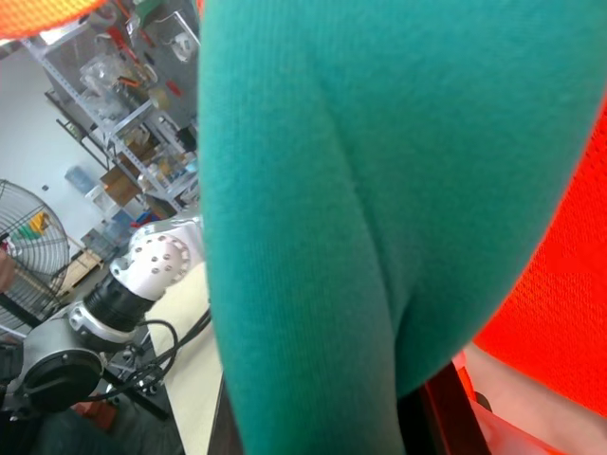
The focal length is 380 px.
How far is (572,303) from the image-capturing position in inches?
6.11

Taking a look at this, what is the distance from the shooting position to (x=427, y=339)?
0.201 ft

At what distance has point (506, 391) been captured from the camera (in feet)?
0.717

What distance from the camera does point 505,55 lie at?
0.051 metres

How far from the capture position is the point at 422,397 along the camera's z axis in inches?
2.38

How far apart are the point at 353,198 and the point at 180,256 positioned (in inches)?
14.08

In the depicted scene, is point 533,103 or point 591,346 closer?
point 533,103

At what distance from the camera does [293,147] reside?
0.048 meters

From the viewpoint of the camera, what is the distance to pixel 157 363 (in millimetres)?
459

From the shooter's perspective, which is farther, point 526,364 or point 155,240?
point 155,240

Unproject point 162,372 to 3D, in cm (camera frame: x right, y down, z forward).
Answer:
(-16.7, 17.9, 45.8)

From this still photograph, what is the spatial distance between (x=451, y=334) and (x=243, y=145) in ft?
0.148

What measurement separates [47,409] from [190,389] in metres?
0.132

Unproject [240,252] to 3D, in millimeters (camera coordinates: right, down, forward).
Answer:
(-8, 3, 50)

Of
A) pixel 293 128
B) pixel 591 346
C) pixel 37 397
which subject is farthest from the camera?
pixel 37 397

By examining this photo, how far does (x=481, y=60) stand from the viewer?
0.051 metres

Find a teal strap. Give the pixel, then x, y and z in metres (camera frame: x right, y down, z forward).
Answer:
(313, 238), at (0.002, 0.001, 0.049)
